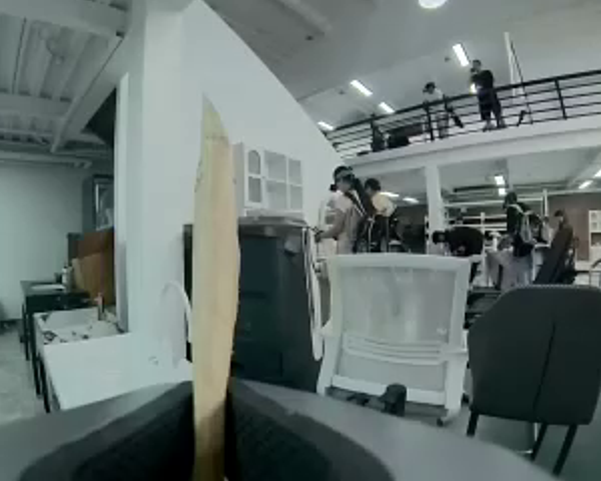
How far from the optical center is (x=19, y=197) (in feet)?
9.954

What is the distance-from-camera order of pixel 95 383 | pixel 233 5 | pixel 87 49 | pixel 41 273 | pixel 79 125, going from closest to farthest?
pixel 95 383
pixel 87 49
pixel 79 125
pixel 41 273
pixel 233 5

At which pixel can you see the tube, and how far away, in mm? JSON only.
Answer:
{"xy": [213, 331], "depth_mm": 96}

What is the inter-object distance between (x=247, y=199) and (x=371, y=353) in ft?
6.544

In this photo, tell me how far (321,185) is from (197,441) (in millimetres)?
4005

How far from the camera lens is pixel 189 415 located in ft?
0.278

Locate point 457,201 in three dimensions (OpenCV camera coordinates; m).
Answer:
(3.203, -0.763, 6.142)

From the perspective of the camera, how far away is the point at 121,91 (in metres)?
1.928

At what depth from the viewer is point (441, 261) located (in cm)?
88.8

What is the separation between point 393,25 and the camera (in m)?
5.358

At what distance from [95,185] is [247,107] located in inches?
70.99

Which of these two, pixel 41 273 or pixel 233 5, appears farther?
pixel 233 5

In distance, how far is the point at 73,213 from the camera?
12.098 feet

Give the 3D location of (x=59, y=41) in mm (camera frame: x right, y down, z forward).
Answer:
(-1787, -1627, 1610)

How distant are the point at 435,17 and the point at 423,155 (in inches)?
103.31

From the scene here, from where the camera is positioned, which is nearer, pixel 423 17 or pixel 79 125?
pixel 79 125

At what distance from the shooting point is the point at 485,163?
537.2cm

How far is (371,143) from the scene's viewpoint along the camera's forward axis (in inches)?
256.24
